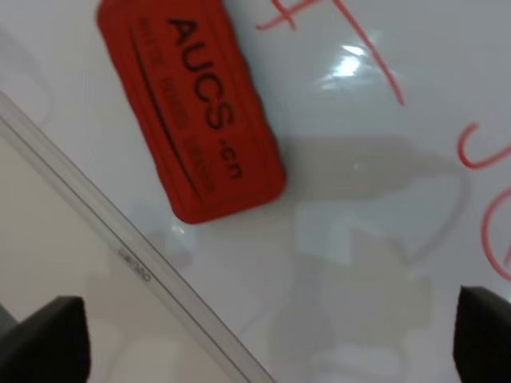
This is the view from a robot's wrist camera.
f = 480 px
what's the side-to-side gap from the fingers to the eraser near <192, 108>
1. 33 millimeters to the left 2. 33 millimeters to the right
1.
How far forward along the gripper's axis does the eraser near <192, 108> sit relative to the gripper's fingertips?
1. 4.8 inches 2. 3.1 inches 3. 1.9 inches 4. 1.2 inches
1.
